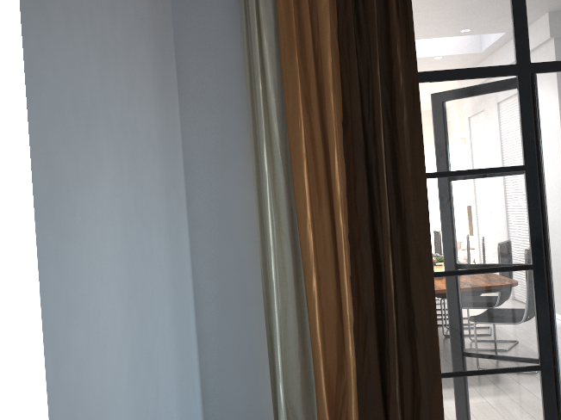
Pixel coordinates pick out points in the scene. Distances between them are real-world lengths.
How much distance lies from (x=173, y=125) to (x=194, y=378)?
1168 millimetres

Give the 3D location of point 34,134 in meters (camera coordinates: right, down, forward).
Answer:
(-0.50, -0.15, 1.55)

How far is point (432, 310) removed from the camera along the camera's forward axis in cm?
352

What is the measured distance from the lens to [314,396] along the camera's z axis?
12.1 feet

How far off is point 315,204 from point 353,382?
2.81ft

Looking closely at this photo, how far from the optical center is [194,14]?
12.2 ft

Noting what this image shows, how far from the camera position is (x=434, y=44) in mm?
3939

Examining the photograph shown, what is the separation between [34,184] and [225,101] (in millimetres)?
2275

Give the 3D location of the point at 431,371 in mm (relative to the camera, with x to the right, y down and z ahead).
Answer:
(694, 744, 3512)

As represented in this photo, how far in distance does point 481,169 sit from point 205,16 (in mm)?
1595

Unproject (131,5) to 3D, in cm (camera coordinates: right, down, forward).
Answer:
(-53, -72, 270)

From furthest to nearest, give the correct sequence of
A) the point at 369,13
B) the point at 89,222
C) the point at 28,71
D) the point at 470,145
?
the point at 470,145 → the point at 369,13 → the point at 89,222 → the point at 28,71

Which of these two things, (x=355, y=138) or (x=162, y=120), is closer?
(x=162, y=120)

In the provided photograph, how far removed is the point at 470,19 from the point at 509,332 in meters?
1.63

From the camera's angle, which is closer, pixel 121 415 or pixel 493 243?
pixel 121 415

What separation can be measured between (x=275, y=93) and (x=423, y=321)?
4.22ft

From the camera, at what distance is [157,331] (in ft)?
8.86

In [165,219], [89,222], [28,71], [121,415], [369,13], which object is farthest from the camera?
[369,13]

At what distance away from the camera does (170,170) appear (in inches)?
129

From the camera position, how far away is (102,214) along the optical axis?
2045 millimetres

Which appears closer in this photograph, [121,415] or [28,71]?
[28,71]

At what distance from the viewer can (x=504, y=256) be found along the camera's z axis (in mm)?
3936

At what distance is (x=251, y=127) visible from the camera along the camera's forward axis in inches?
145
